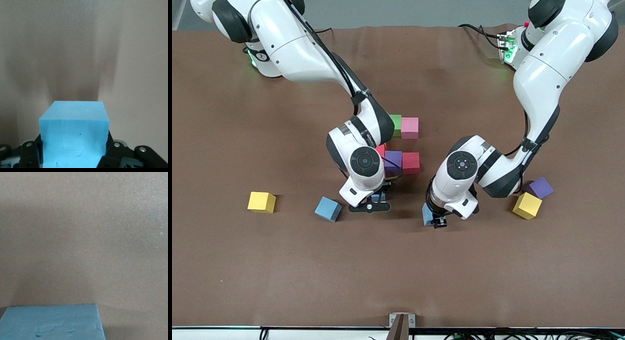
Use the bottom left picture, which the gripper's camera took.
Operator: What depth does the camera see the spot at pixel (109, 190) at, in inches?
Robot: 6.9 in
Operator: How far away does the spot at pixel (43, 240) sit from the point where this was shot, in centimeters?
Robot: 17.9 cm
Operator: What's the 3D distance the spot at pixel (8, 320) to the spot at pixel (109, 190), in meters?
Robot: 0.101 m
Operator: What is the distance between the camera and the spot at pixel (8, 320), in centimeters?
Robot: 16.4 cm
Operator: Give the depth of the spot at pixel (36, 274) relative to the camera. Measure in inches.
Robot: 7.2 in
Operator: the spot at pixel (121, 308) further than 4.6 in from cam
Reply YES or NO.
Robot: YES
